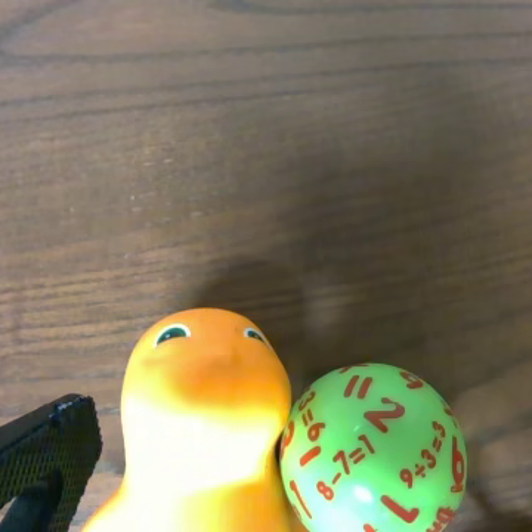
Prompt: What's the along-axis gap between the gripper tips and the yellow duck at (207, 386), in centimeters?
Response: 5.1 centimeters

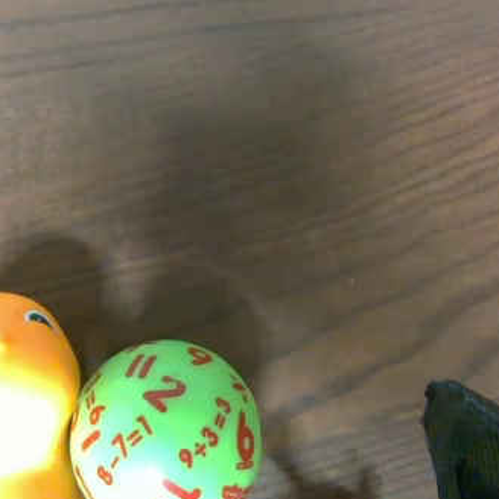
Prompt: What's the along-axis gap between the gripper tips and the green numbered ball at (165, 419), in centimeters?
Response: 3.9 centimeters

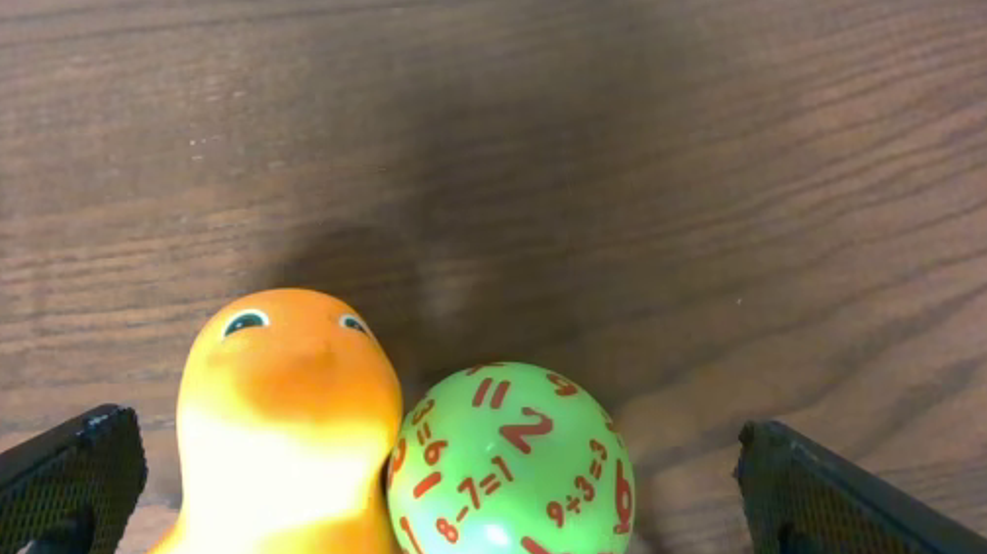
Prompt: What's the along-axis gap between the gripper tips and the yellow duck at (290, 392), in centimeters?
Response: 5.1 centimeters

